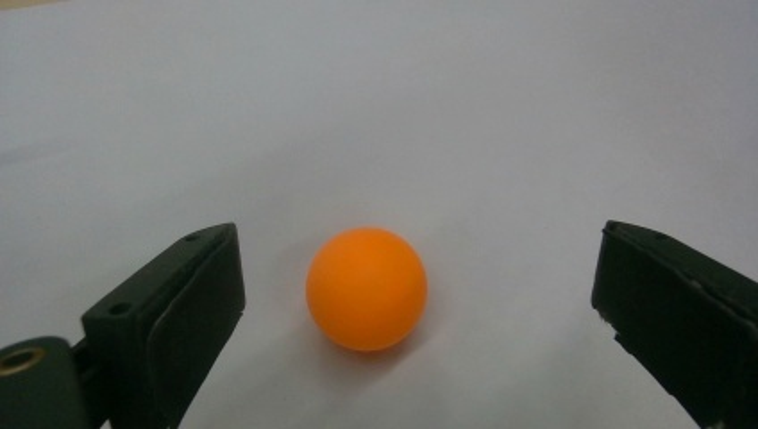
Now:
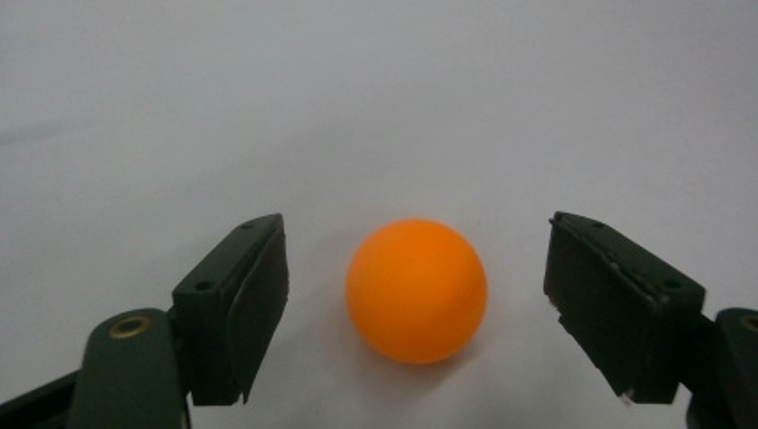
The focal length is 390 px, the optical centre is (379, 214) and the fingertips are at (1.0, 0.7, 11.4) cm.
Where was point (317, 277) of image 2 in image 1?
[282, 283]
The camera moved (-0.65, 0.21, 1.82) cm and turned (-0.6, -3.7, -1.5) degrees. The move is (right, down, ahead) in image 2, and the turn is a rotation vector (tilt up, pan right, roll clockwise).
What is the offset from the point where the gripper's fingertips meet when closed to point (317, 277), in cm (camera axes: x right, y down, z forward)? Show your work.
In image 1: (282, 283)
Lens distortion: small
Corrected for the turn = (282, 283) rotated by (0.6, 3.7, 1.5) degrees = (307, 276)
Shift in x = 307 - 317 = -10 px
Pixels from centre = 307 - 379 = -72 px
Depth = (focal length · move right - pixels from centre · move ahead) / shift = (390 · (-0.65) - (-72) · 1.82) / (-10) = (-253.5 - (-131.04)) / (-10) = -122.46 / (-10) = 12.2 cm
Right of the camera = (x - centre x) · depth / focal length = (317 - 379) · 12.2 / 390 = -1.9 cm
Down from the camera = (y - centre y) · depth / focal length = (277 - 214) · 12.2 / 390 = 2.0 cm
From the fingertips = (right, down, depth) - fingertips = (-1.9, 2.0, 12.2) - (1.0, 0.7, 11.4) = (-2.9, 1.3, 0.8) cm
Between the fingers? maybe
